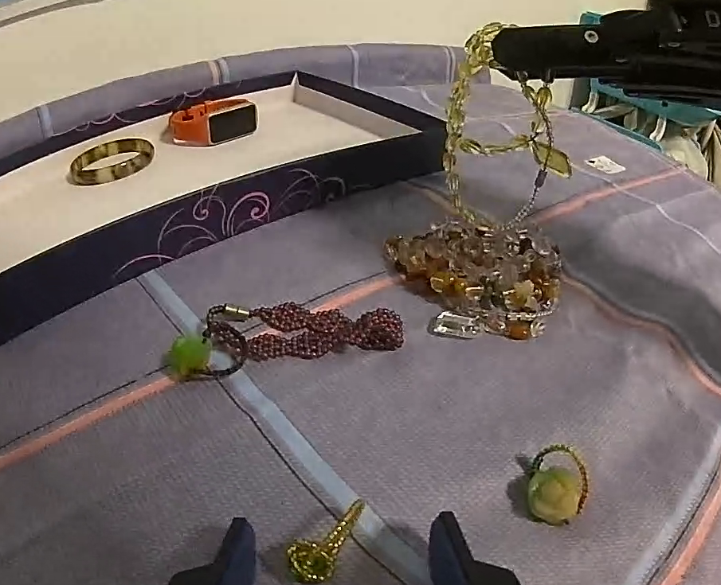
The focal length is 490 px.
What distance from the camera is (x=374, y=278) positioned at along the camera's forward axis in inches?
8.57

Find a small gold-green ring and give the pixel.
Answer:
(318, 557)

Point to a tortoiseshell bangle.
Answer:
[112,161]

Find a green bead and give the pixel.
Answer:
[190, 356]

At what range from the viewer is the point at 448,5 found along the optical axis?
1.959 feet

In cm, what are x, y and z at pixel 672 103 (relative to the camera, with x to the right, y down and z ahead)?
(58.0, -39.5, 74.4)

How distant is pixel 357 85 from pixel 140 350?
1.534 feet

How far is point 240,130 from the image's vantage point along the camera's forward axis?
34.7cm

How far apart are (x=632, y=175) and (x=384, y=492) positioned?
1.288 feet

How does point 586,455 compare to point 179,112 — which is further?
point 179,112

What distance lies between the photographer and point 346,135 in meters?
0.37

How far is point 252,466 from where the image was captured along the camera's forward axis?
13.5 cm

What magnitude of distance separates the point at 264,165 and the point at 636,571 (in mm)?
298

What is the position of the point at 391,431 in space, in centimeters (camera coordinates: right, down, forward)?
(1.0, 4.4, 15.0)

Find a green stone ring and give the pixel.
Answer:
(553, 488)

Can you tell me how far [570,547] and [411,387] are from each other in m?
0.08

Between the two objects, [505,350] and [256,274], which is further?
[256,274]

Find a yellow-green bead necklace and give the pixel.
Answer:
[454,121]

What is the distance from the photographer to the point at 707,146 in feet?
3.10

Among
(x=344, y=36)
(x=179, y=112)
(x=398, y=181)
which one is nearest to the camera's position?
(x=398, y=181)

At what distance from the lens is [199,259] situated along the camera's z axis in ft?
0.73

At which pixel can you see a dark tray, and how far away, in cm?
(210, 221), 22.7 cm

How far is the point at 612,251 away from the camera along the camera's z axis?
0.864ft
